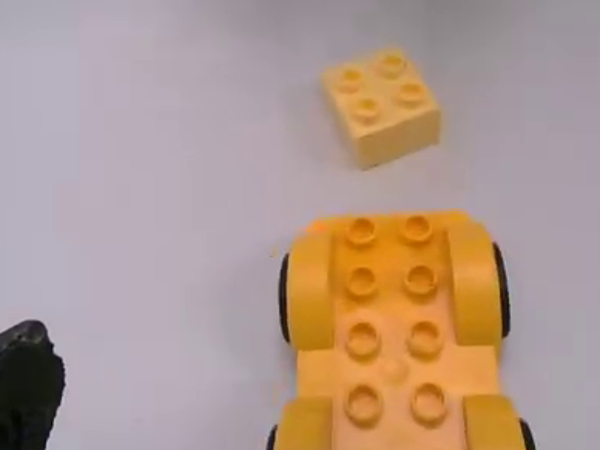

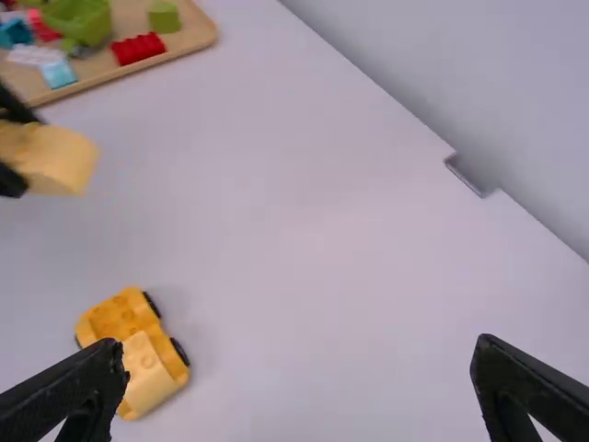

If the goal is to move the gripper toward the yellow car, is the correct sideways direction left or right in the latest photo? left
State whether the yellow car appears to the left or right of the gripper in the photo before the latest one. right
